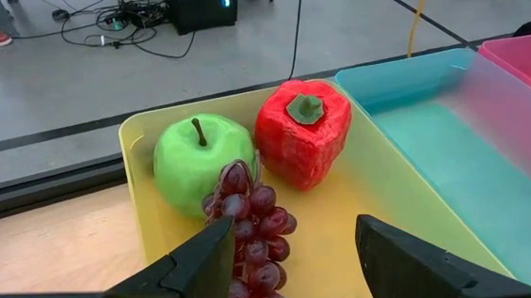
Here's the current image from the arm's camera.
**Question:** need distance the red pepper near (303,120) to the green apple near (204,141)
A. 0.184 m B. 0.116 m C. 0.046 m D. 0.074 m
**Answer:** D

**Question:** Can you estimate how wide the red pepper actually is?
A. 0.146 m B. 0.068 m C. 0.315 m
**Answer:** B

